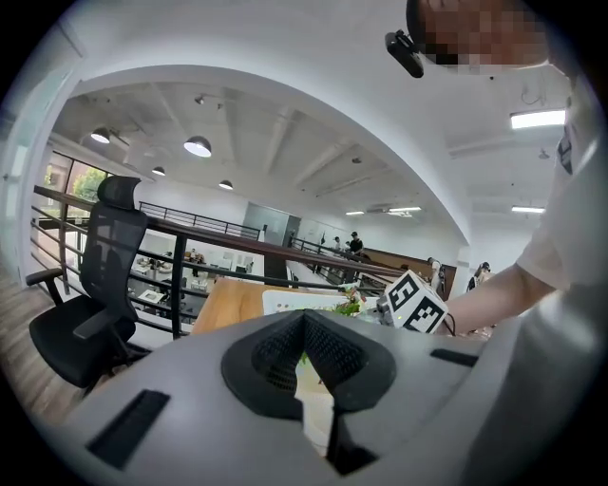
Query: Is the spot at pixel [199, 199] farther from the camera than the spot at pixel [329, 150], or is it the other way around?
Result: The spot at pixel [199, 199]
Query: Give the 3D distance separating the spot at pixel [329, 150] and the spot at pixel [342, 177].
Result: Approx. 1.19 m
Query: Estimate depth: the spot at pixel [342, 177].
Result: Approx. 4.52 m
